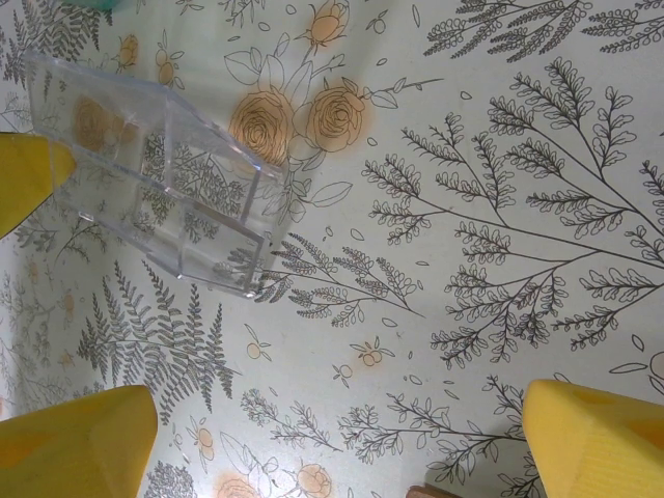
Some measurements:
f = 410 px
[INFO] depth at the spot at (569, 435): 77 mm.
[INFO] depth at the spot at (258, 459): 202 mm.
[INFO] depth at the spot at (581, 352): 125 mm.
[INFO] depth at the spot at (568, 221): 124 mm.
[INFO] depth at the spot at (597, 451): 69 mm.
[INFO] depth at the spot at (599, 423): 69 mm.
